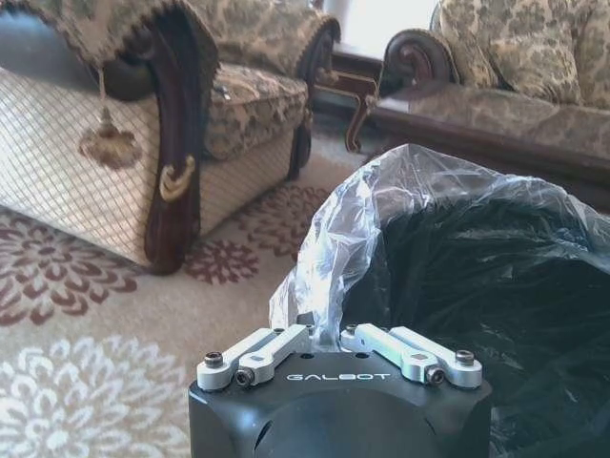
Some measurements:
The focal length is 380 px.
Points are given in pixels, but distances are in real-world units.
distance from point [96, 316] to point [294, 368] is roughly 84.6 cm
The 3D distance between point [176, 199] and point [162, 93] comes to 24.2 cm.
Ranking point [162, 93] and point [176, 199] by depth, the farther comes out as point [176, 199].
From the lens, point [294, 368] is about 13.8 cm away.
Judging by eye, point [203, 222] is 106.5 cm from the camera.
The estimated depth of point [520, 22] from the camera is 198.8 cm.
